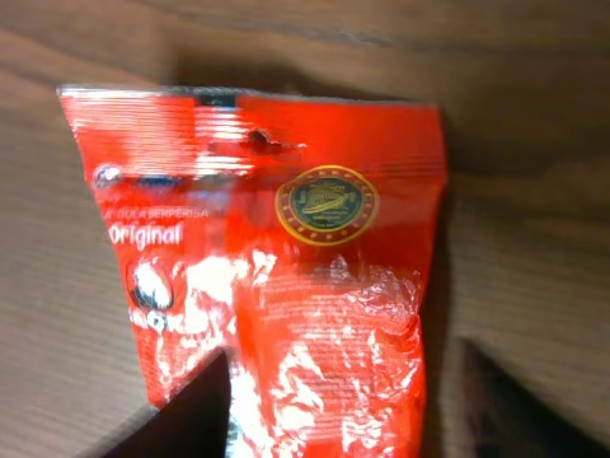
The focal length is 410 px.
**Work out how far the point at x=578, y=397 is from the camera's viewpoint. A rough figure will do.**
0.14 meters.

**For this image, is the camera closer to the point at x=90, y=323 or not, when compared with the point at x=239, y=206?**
No.

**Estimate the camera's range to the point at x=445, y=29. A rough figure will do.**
0.13 meters.

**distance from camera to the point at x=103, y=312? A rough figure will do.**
0.18 meters.

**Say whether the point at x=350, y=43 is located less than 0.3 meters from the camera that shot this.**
Yes.

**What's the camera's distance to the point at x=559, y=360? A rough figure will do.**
0.14 meters.

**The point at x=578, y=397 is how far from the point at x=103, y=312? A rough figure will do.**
0.19 meters.

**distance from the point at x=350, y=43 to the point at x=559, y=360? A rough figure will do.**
0.13 meters.

